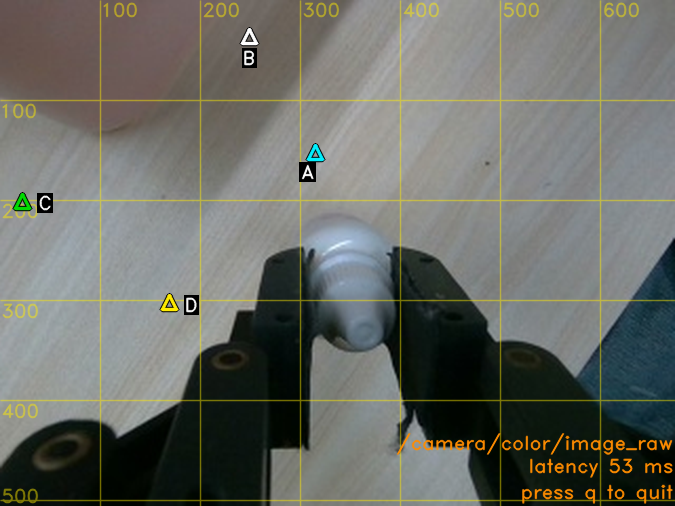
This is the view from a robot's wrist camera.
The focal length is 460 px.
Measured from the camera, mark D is 0.183 m away.
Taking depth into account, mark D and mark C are 0.071 m apart.
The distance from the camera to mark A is 0.185 m.
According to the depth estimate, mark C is 0.175 m from the camera.
